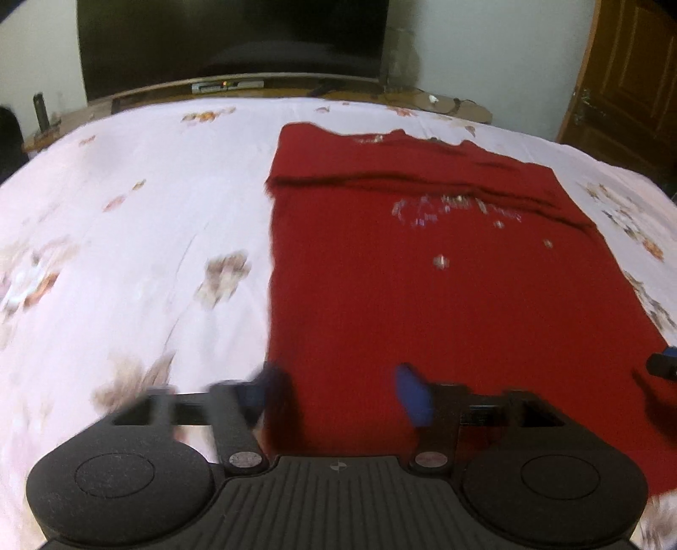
Operator: Measured from the camera, is the dark red garment located at (444, 275) farther than the spot at pixel (271, 103)?
A. Yes
B. No
Robot: B.
Operator: Roughly how far is the dark red garment located at (444, 275) from the spot at pixel (271, 243) in the actual scene?
A. 9 centimeters
B. 14 centimeters
Robot: B.
Operator: Any idea how far the spot at pixel (271, 103) is from the spot at pixel (302, 411)?
A. 61 centimeters
B. 41 centimeters
Robot: A.
Operator: Please tell me the depth of the spot at pixel (302, 411) as seen from the camera.
A. 5 centimeters
B. 9 centimeters
C. 28 centimeters
D. 16 centimeters
Robot: D.
